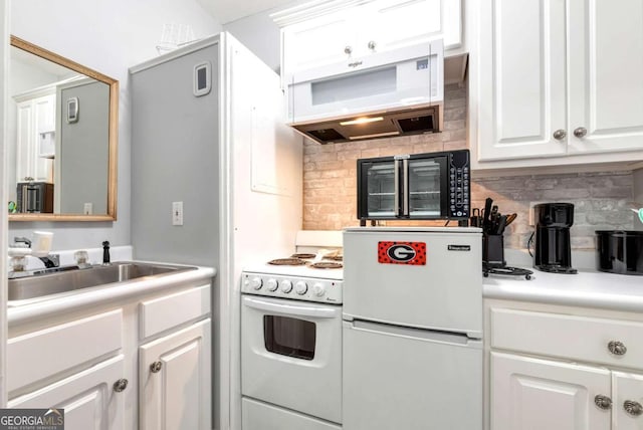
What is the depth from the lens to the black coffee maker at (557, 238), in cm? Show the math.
Edge pixels: (552, 202), (555, 273)
Actual size parallel to the image plane ≈ 35.6 cm
Apparent size = √((555 - 552)² + (273 - 202)²) = 71 px
Focal length ≈ 310 px
Depth = focal length × actual size / apparent size = 310 × 35.6 / 71 = 155.4 cm
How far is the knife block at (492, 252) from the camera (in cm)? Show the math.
Edge pixels: (493, 234), (493, 267)
Actual size parallel to the image plane ≈ 17.0 cm
Apparent size = 267 - 234 = 33 px
Depth = focal length × actual size / apparent size = 310 × 17.0 / 33 = 159.7 cm
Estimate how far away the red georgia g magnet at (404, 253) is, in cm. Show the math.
Edge pixels: (377, 252), (426, 253)
Actual size parallel to the image plane ≈ 20.9 cm
Apparent size = √((426 - 377)² + (253 - 252)²) = 49 px
Depth = focal length × actual size / apparent size = 310 × 20.9 / 49 = 132.2 cm
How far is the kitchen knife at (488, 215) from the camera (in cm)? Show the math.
Edge pixels: (489, 197), (485, 233)
Actual size parallel to the image plane ≈ 18.7 cm
Apparent size = √((489 - 485)² + (233 - 197)²) = 36 px
Depth = focal length × actual size / apparent size = 310 × 18.7 / 36 = 161.0 cm
